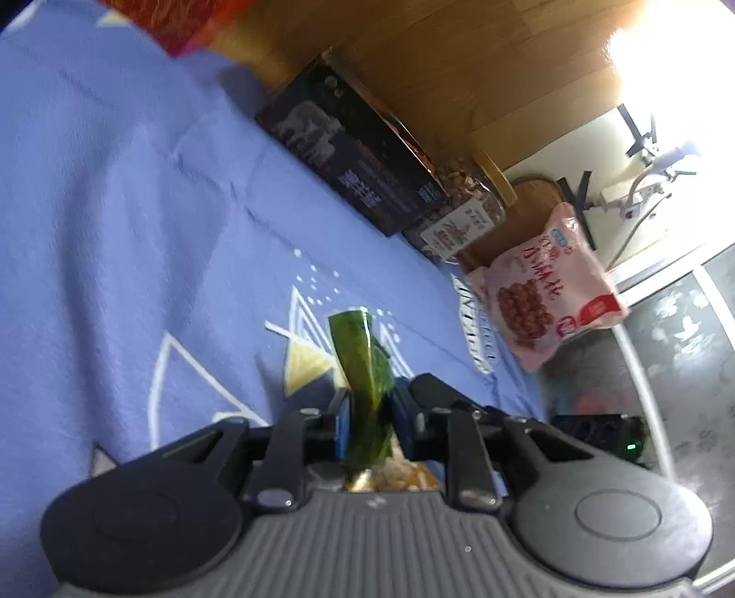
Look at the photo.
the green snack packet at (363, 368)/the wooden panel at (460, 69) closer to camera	green snack packet
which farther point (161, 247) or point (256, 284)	point (256, 284)
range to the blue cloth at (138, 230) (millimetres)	116
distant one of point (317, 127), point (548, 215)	point (548, 215)
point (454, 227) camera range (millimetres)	411
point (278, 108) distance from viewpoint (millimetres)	243
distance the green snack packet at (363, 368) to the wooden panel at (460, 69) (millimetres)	385
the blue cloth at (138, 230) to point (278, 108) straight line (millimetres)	189
